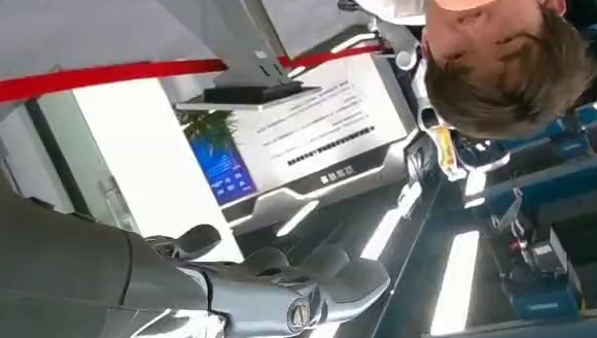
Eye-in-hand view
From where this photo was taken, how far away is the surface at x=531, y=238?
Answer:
2145mm.
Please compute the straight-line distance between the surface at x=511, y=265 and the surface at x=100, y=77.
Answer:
1993mm.
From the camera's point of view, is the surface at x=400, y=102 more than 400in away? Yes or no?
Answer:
No.
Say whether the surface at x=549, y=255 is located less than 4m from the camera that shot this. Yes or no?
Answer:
Yes.
